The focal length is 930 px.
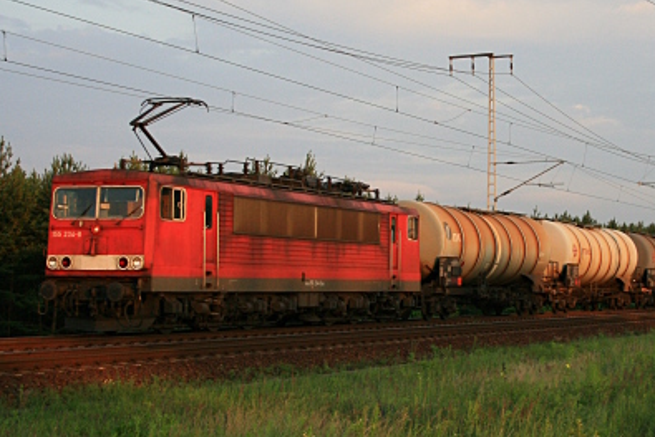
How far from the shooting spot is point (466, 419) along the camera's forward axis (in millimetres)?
9804

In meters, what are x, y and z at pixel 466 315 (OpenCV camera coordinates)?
(5.74, 4.00, 37.92)

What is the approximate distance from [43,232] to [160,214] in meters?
25.0

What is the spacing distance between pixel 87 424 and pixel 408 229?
20.1 meters

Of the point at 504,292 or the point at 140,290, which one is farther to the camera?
the point at 504,292

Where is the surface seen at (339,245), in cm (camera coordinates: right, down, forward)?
(35, 78, 2644)

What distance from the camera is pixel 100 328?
70.1ft

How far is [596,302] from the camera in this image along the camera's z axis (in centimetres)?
4234

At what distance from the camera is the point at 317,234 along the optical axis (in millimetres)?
25573

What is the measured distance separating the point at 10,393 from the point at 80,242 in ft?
29.0

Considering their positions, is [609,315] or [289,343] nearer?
[289,343]

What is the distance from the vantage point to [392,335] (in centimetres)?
2274

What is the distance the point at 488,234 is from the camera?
3290cm

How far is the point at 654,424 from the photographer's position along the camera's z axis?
32.0 feet

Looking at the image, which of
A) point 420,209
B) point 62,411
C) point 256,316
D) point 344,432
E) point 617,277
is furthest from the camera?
point 617,277

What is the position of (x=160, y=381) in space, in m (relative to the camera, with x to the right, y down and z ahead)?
(-2.45, 2.41, 13.94)

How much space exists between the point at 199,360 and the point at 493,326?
12.8 metres

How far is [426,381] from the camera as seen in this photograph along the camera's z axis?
13.6m

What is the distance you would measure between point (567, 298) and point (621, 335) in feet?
38.0

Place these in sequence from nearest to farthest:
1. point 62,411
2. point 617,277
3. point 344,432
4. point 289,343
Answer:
point 344,432 < point 62,411 < point 289,343 < point 617,277

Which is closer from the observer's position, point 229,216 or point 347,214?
point 229,216

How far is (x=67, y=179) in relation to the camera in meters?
22.0

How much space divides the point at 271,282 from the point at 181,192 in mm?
3810
